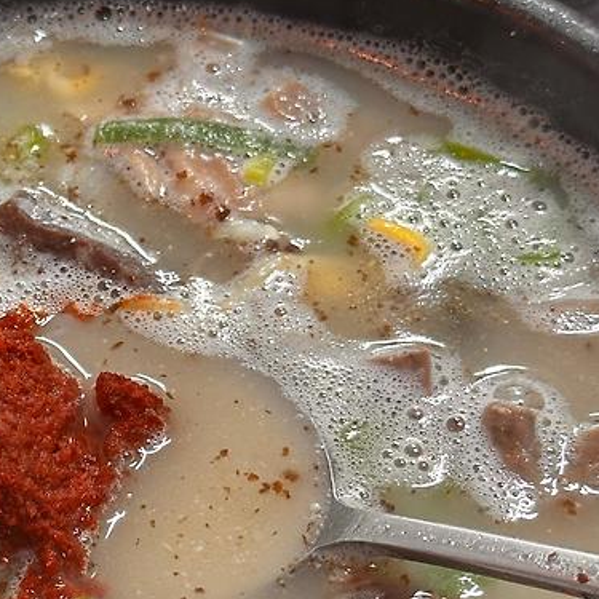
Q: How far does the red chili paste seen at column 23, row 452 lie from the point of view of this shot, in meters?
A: approx. 0.317 m
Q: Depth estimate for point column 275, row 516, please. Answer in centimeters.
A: approx. 32.4 cm
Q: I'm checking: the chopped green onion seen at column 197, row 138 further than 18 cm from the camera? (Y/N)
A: Y
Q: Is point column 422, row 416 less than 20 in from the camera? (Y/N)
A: Y
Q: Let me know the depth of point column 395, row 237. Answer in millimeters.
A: approx. 353 mm
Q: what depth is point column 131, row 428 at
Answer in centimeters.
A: approx. 33.1 cm
